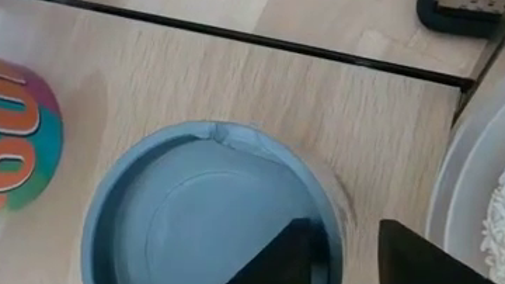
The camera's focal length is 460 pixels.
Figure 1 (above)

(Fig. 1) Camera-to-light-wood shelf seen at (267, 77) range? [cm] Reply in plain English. 16.6 centimeters from the camera.
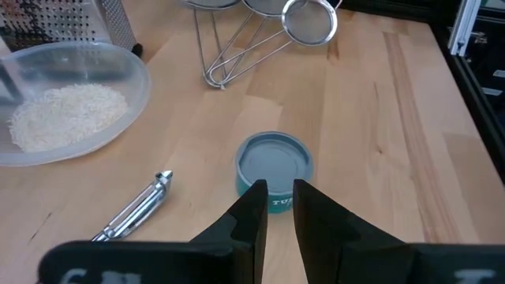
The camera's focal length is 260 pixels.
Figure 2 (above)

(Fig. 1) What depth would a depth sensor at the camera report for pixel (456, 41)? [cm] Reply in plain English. Around 18.5 centimeters.
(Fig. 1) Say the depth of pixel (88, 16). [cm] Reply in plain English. Depth: 19.0 centimeters.
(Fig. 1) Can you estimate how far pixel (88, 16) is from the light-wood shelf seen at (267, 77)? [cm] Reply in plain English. Best guess: 7.9 centimeters.
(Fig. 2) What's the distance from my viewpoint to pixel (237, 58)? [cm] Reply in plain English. Around 36.2 centimeters.
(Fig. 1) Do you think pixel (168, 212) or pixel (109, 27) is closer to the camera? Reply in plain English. It's pixel (168, 212).
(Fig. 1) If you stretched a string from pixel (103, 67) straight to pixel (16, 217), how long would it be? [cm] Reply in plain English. They're about 7.0 centimeters apart.
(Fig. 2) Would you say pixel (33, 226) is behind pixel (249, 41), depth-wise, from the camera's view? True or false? false
